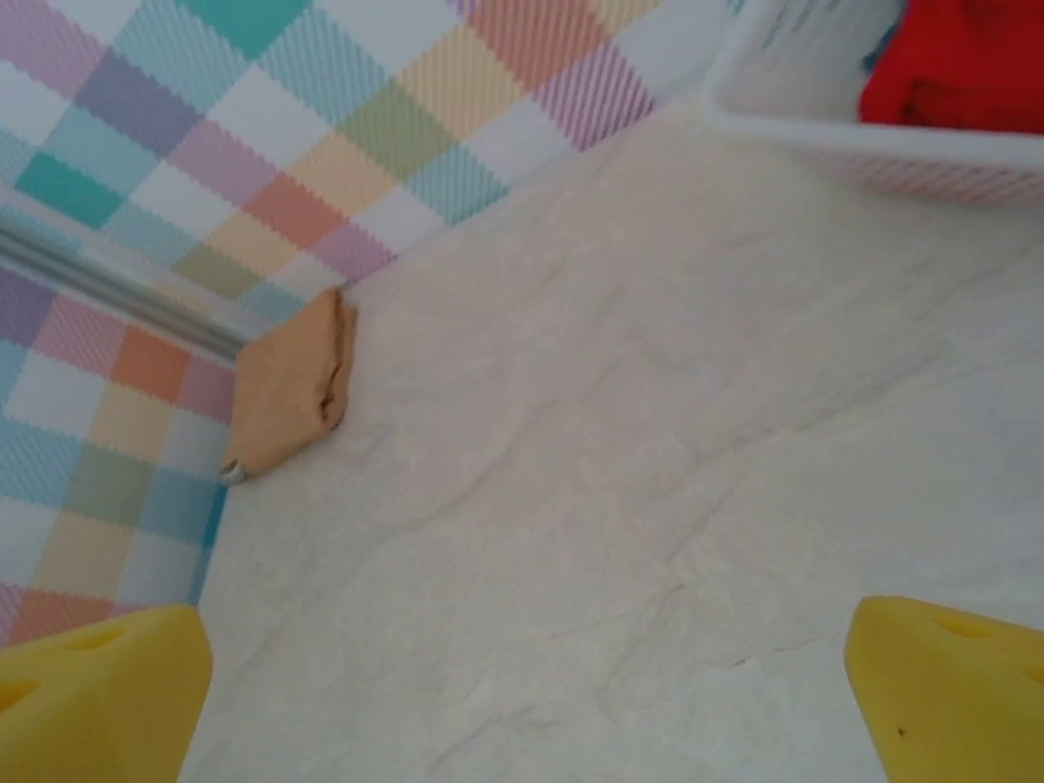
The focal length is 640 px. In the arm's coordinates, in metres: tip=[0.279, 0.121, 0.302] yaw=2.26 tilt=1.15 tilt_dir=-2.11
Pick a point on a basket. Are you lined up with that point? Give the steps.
Basket: at (788, 77)
Spot straight below the gripper: (920, 748)
Gap right in the picture ≈ 0.057 m, after correcting for the viewing angle (in raw pixels, the point is left of the landing spot)
Gap up in the picture ≈ 0.369 m
Picture right, in the arm's axes = (cos(yaw), sin(yaw)) = (cos(2.26), sin(2.26)) = (-0.636, 0.772)
Picture up, in the arm's axes = (-sin(yaw), cos(yaw)) = (-0.772, -0.636)
Move = gap right × picture right + gap up × picture up = 0.057 × (-0.636, 0.772) + 0.369 × (-0.772, -0.636) = (-0.321, -0.191) m
Target = tip + move = (0.279, 0.121) + (-0.321, -0.191) = (-0.042, -0.070) m
Length of the move = √((-0.321)² + (-0.191)²) = 0.374 m
Lined up (within 0.02 m)? 0.374 ≥ 0.02, so no
